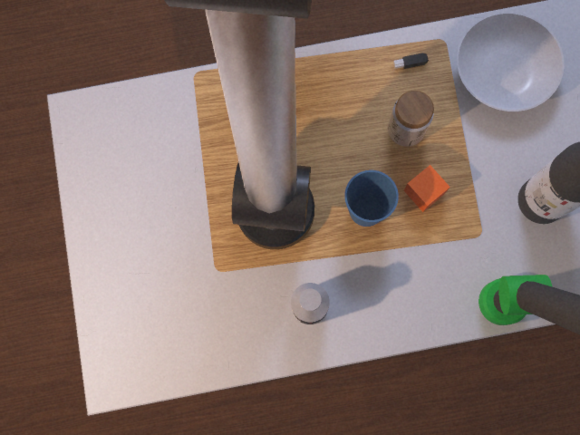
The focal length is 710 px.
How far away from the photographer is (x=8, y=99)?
1.83 m

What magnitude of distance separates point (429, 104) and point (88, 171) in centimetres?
54.9

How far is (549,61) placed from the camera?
114.8cm

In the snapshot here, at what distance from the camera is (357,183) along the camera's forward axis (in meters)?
1.07

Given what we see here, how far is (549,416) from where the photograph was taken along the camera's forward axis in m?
1.64

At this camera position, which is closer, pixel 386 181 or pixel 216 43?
pixel 216 43

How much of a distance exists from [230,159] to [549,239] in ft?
1.70

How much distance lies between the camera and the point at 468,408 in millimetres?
1645

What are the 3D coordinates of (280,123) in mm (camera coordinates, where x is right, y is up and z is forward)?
(-10, 95, 723)

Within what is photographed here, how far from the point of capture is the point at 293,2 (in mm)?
486

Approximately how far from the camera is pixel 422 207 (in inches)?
43.63

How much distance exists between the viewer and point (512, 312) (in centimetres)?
95.3

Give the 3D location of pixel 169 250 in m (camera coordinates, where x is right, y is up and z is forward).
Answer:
(-0.189, -0.052, 1.123)

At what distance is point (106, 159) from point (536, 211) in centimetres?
67.9

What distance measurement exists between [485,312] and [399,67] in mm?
417

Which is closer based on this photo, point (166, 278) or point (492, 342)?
point (166, 278)

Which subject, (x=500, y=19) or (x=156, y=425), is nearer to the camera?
(x=500, y=19)
